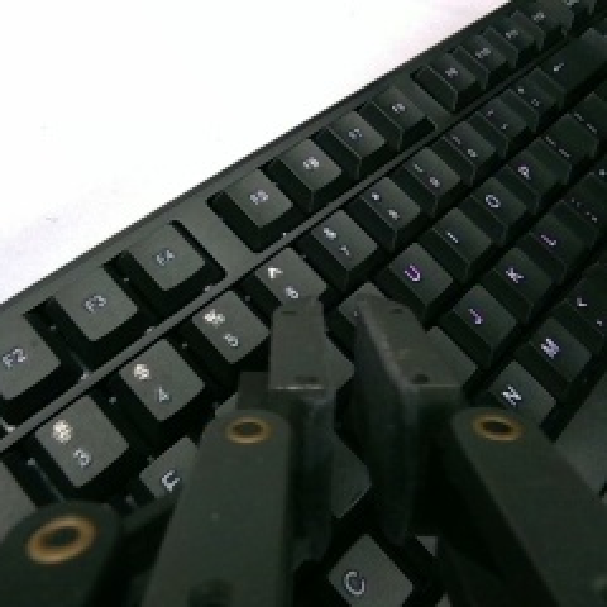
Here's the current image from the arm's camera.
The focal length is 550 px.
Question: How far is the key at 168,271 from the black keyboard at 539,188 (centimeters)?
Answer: Roughly 11 centimeters in a straight line.

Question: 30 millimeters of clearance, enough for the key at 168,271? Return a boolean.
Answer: true

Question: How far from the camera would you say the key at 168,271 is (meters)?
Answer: Maybe 0.12 meters.

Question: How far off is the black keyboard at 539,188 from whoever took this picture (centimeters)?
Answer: 16 centimeters or so.

